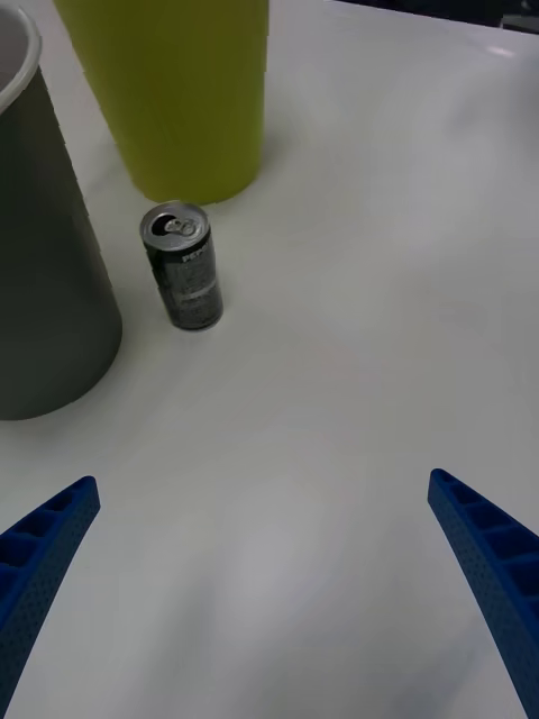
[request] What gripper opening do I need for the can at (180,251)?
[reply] 0.051m.
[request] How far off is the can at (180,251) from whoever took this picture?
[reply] 0.320m.
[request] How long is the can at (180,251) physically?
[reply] 0.112m.
